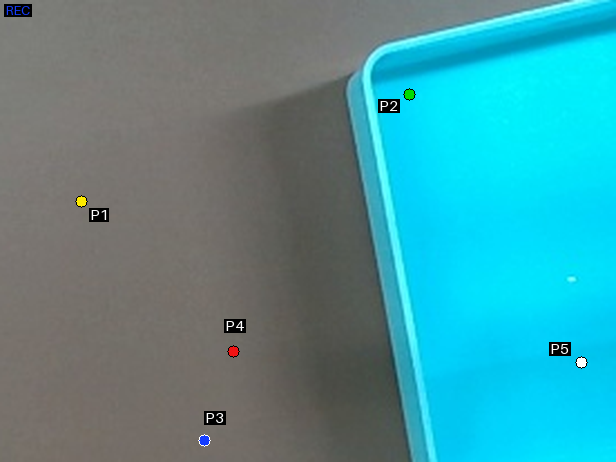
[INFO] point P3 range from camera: 0.532 m
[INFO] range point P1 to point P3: 0.167 m
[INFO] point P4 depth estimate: 0.526 m
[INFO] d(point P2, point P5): 0.197 m
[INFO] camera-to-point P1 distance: 0.502 m
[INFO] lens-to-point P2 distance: 0.524 m
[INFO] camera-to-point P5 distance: 0.560 m
